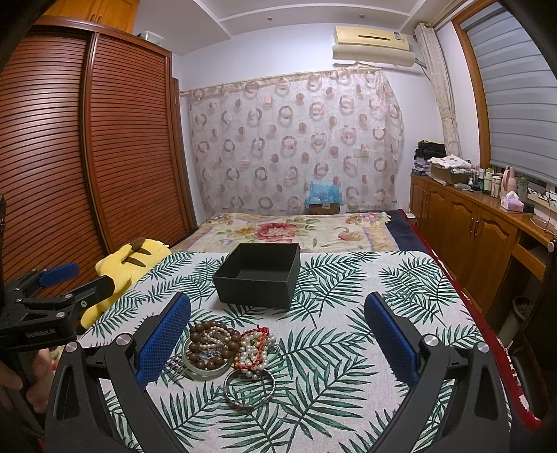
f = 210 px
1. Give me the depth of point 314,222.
1458mm
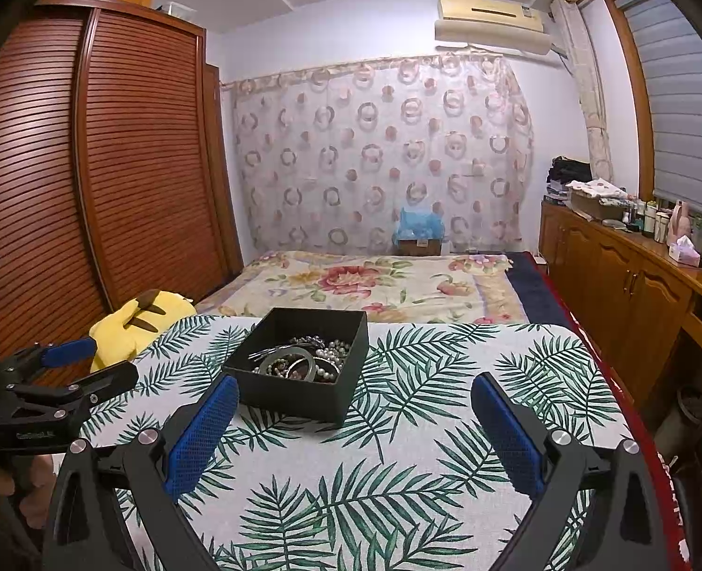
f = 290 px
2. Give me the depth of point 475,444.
214mm
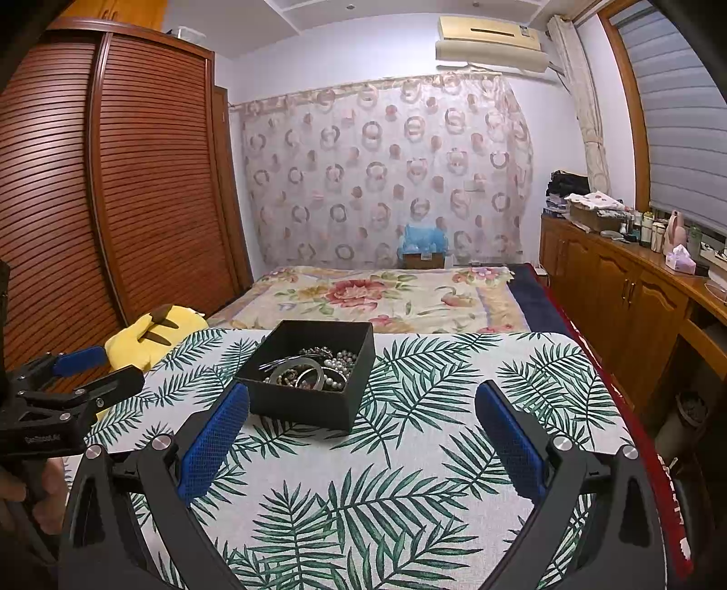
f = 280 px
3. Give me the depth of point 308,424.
275mm
